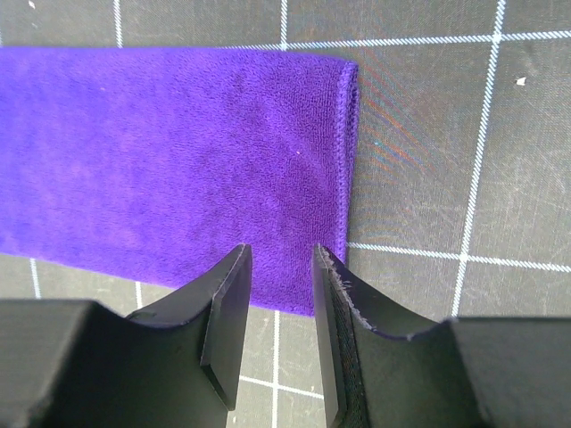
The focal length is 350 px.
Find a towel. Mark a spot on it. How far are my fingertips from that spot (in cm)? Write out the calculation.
Where the fingertips would meet: pixel (280, 255), depth: about 14.9 cm
Towel: pixel (149, 160), depth: about 21.2 cm
Ahead = object depth - fingertip depth = 21.2 - 14.9 = 6.3 cm
Right of the fingertips: about -8.1 cm
Down from the fingertips: about -5.1 cm
Distance = sqrt(ahead^2 + right^2 + down^2) = sqrt(6.3^2 + (-8.1)^2 + (-5.1)^2) = 11.5 cm
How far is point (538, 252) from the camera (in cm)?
17.6
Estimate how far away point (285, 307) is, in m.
0.206
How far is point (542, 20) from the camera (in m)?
0.155
